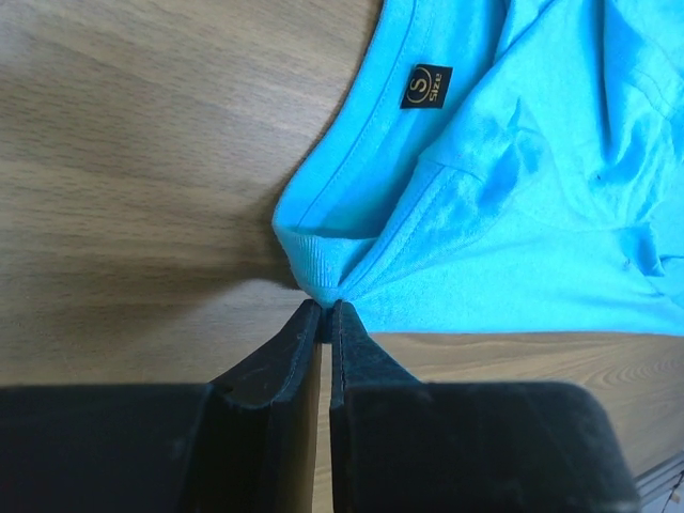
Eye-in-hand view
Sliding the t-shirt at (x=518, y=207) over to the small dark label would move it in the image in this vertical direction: up.
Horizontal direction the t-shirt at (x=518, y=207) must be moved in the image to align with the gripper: left.
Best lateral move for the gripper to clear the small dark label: left.
